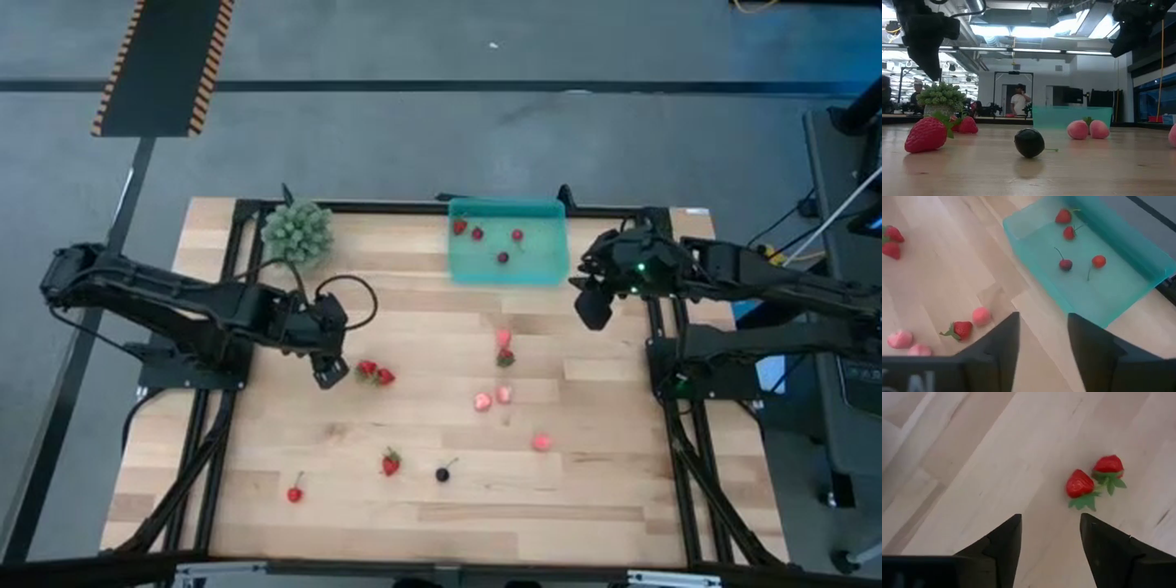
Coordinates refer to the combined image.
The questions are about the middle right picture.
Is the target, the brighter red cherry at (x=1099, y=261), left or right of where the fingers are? right
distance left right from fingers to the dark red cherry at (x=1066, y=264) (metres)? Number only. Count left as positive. -0.061
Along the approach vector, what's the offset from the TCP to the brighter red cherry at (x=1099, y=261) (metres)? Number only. 0.246
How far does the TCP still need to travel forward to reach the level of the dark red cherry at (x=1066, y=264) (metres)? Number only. 0.247
